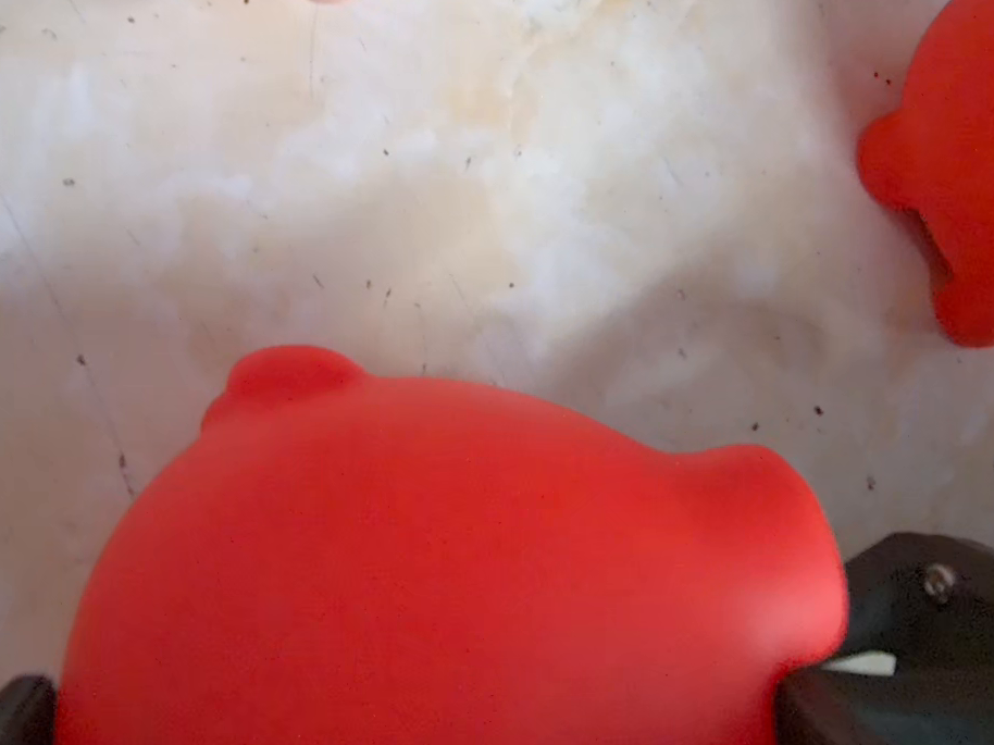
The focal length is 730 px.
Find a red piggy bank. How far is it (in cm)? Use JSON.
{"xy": [444, 623], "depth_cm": 7.8}
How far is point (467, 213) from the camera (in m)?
0.184
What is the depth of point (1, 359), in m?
0.145
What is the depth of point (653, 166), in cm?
20.5
